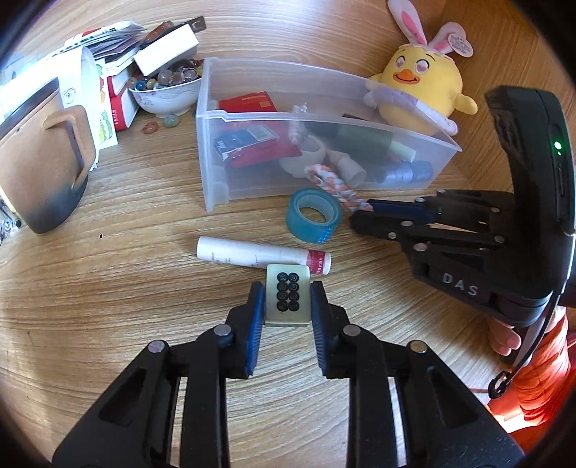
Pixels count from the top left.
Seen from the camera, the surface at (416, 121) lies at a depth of 25.9 cm.
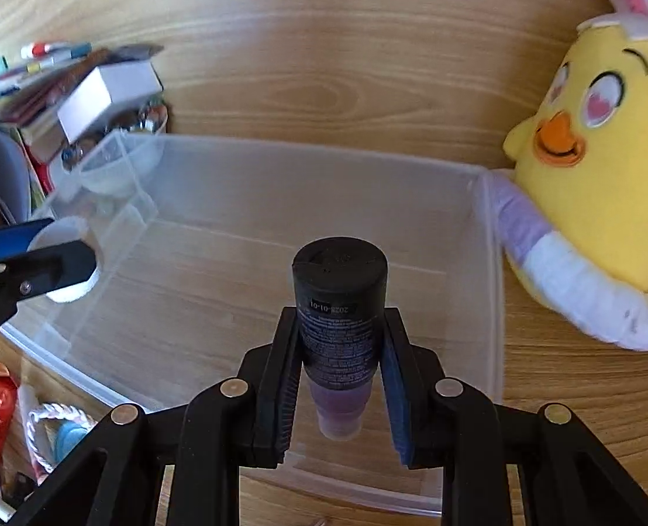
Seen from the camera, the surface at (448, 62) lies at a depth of 21.8 cm.
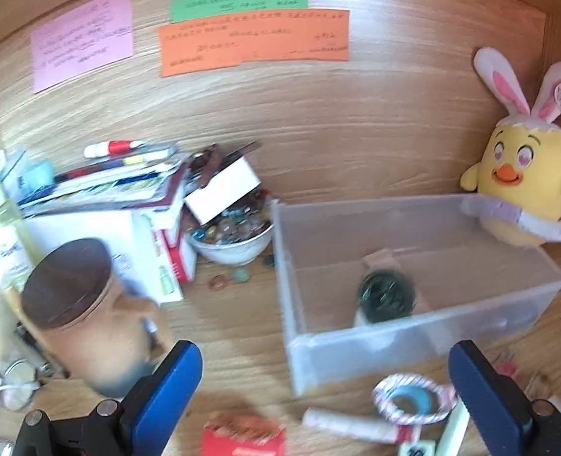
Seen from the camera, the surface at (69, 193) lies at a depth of 24.6 cm.
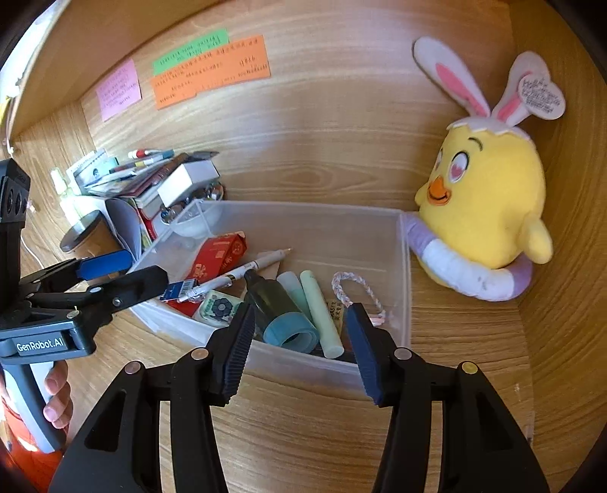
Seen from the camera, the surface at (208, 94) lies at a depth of 26.4 cm.
